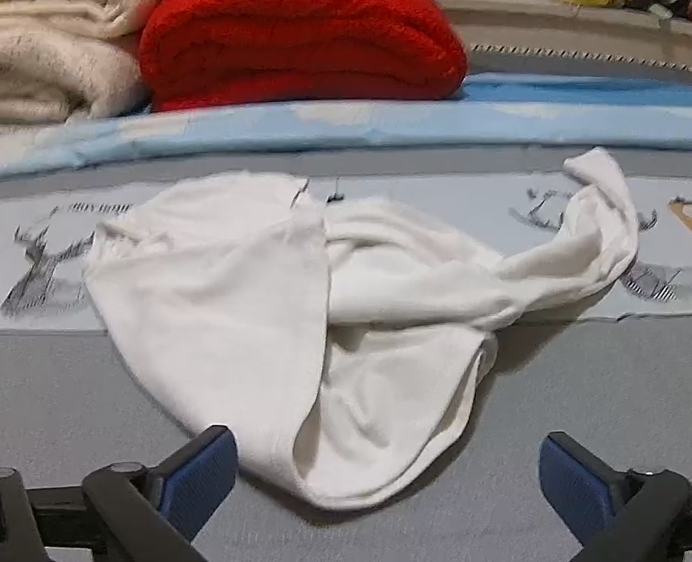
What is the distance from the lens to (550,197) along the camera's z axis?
672mm

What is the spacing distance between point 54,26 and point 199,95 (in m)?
0.329

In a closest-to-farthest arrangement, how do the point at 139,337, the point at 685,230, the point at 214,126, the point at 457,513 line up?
the point at 457,513
the point at 139,337
the point at 685,230
the point at 214,126

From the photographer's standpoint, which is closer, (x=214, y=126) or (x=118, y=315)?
(x=118, y=315)

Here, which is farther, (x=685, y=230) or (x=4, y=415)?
(x=685, y=230)

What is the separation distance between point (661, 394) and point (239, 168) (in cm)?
60.4

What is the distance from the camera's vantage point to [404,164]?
0.767m

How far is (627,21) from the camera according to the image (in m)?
1.317

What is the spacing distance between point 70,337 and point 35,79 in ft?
2.342

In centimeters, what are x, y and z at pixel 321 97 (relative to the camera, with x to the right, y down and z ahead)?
(-4.6, -32.2, 99.3)

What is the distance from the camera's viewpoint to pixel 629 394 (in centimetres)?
38.5

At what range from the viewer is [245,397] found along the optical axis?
1.219 feet

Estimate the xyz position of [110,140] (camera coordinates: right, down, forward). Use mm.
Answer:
(-380, -226, 865)

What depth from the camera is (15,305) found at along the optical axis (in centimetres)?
52.2

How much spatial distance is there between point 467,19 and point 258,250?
1.167 m

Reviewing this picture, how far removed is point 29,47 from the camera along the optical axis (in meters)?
0.894

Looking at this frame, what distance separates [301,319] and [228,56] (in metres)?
0.688

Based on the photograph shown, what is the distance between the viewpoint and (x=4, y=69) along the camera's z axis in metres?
0.927

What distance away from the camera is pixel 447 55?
3.111ft

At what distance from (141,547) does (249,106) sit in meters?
0.953

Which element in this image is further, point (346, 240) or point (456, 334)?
point (346, 240)

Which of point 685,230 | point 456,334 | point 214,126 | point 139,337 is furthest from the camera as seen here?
point 214,126

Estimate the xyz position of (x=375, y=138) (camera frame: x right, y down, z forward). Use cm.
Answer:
(4.1, -20.7, 82.7)
